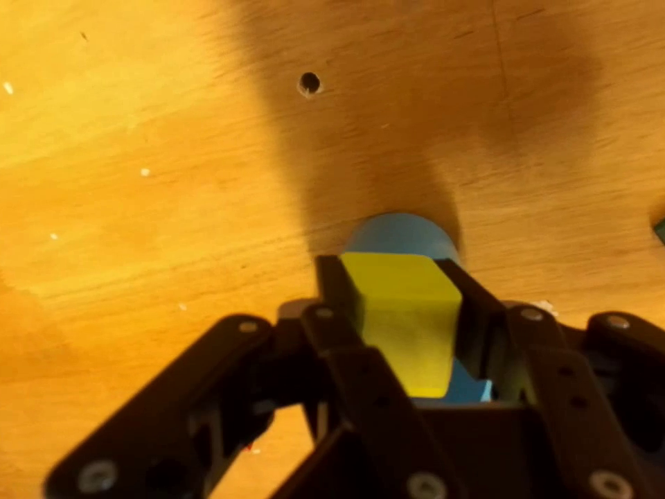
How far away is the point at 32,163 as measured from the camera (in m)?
0.292

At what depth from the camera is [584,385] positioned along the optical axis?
0.098m

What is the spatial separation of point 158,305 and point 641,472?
293mm

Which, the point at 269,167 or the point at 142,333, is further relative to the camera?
the point at 142,333

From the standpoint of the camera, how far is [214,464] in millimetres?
97

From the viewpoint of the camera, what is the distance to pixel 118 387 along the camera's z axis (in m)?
0.372

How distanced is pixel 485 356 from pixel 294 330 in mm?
49

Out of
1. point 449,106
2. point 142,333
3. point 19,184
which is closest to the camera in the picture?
point 449,106

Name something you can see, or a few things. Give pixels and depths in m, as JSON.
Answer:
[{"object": "yellow block", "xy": [411, 319], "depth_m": 0.140}, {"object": "cup", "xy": [400, 231], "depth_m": 0.241}]

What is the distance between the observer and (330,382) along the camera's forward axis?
99 millimetres

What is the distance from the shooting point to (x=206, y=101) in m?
0.252

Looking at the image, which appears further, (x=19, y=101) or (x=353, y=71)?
(x=19, y=101)

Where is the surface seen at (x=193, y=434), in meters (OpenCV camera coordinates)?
(-0.025, 0.033, 0.088)

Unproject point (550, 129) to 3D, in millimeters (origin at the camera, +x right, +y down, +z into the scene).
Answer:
(94, -52, 227)

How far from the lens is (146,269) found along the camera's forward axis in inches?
12.27

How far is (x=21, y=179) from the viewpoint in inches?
11.76

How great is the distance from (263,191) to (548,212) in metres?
0.140

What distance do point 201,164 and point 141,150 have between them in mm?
36
